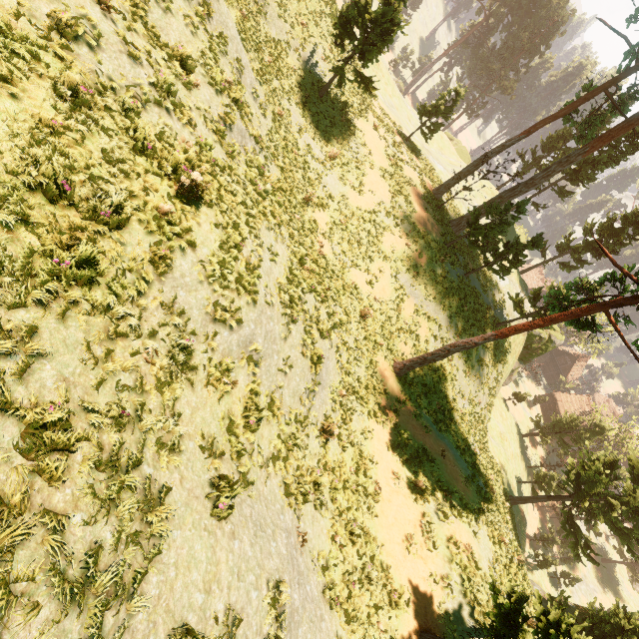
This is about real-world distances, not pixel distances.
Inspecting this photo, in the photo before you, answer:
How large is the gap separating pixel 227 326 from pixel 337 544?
26.0 ft

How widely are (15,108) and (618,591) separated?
3547 inches

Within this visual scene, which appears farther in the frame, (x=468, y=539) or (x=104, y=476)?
(x=468, y=539)

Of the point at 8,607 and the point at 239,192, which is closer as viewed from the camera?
the point at 8,607

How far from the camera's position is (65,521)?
9.91 ft

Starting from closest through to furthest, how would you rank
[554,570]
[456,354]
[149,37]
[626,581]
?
[149,37] → [456,354] → [554,570] → [626,581]

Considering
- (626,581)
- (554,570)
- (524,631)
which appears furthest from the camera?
(626,581)

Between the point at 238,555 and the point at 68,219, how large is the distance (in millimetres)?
5920

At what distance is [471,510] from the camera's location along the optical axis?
14781mm

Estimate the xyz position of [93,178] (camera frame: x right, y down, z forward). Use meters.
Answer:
(-3.78, -2.36, 5.34)

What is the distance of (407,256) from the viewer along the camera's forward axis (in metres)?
22.9

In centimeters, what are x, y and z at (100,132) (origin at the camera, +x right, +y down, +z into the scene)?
(-405, -346, 591)

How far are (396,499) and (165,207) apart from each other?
1364 centimetres

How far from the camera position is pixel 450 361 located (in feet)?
78.0

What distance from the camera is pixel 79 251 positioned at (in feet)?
14.3

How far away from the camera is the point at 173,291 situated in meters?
6.25

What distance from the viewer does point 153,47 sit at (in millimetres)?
8258

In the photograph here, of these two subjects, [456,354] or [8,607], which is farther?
[456,354]

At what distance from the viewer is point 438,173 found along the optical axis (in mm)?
35656

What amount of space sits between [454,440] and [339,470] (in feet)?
34.6

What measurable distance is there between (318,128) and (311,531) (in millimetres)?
23221

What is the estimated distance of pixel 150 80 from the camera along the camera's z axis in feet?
24.6

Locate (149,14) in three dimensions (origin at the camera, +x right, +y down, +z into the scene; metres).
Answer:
(-4.44, -7.96, 8.34)
